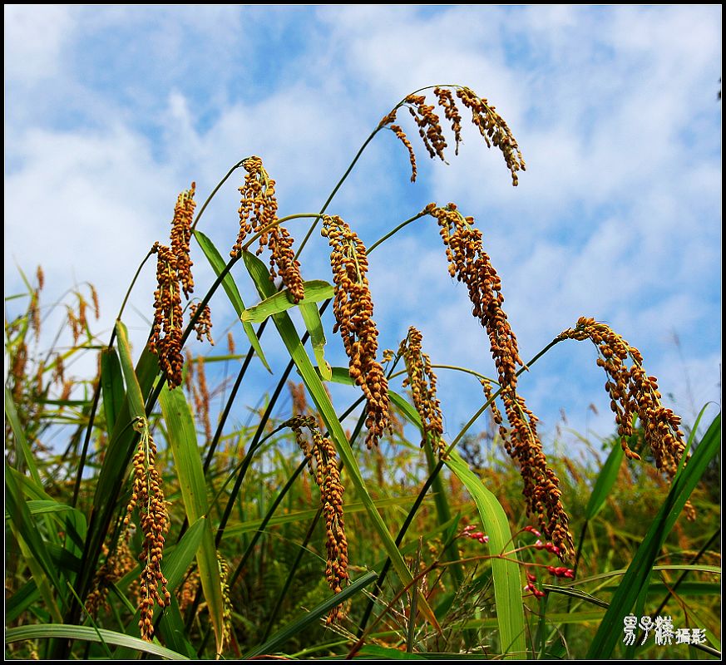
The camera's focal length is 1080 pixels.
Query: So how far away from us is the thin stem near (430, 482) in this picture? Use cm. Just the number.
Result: 78.0
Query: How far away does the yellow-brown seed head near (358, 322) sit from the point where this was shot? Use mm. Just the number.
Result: 657
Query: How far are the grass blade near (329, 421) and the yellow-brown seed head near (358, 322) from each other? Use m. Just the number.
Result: 0.113
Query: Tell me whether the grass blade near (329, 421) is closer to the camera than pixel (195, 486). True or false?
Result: true
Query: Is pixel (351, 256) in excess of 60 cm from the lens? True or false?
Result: true
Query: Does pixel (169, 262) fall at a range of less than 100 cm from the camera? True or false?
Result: true
